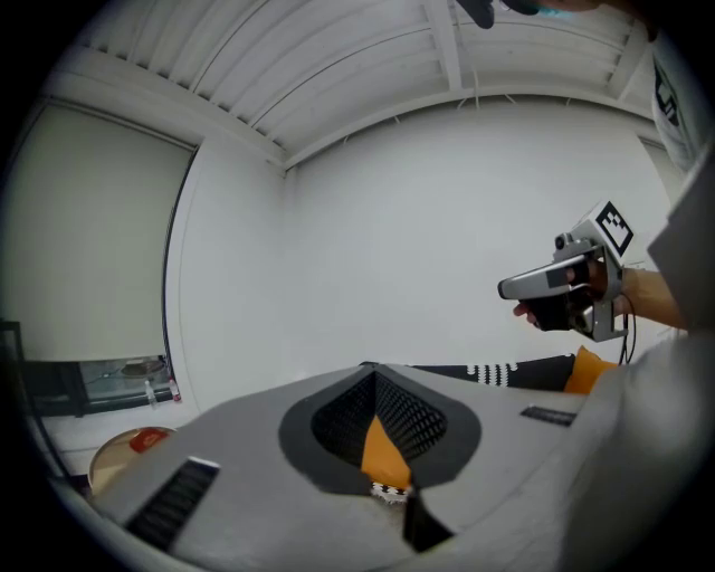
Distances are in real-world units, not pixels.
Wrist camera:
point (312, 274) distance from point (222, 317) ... 82.6 cm.
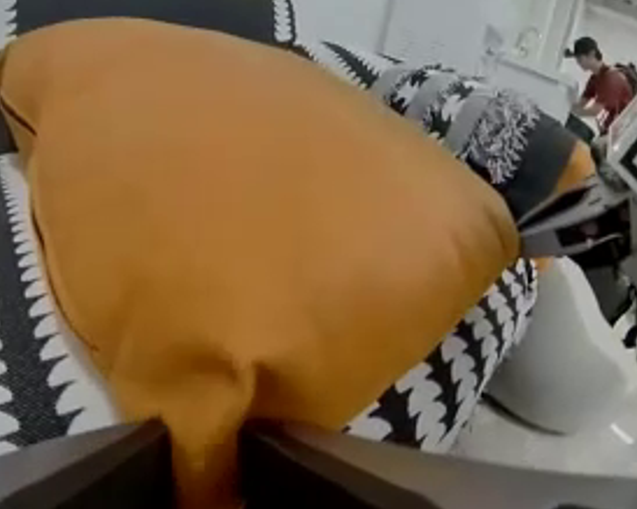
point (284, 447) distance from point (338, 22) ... 98.0 cm.
